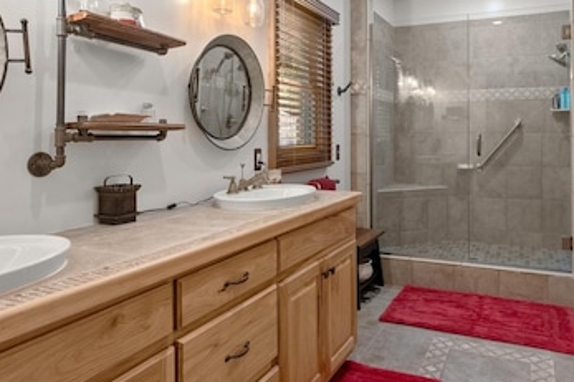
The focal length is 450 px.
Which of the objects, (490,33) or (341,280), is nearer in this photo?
(341,280)

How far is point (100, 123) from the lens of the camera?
153 cm

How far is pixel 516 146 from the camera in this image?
391 centimetres

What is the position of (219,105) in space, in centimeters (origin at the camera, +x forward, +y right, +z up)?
(218, -31, 42)

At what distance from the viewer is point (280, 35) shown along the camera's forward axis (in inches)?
99.7

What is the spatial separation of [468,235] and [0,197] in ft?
12.0

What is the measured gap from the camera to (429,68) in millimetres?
4175

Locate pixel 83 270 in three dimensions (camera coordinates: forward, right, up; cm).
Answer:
(113, -44, -17)

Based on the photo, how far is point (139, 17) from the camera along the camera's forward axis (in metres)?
1.64

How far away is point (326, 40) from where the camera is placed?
2997mm

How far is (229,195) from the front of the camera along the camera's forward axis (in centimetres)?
202

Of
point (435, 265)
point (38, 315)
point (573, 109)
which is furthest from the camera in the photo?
point (435, 265)

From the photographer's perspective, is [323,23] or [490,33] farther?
[490,33]

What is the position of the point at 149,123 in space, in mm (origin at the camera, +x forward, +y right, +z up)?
(1681, -472, 250)

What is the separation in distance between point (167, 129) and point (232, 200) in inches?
14.8

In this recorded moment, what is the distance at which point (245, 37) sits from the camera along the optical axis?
7.59ft

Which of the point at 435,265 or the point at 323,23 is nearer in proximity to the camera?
the point at 323,23

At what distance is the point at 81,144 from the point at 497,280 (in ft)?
9.47

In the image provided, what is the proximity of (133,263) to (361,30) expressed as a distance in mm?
2749

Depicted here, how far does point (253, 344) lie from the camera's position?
159cm

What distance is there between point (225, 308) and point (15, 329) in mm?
633

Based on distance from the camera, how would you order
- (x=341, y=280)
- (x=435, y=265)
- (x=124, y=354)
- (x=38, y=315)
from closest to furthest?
(x=38, y=315) → (x=124, y=354) → (x=341, y=280) → (x=435, y=265)

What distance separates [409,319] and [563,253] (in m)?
1.49
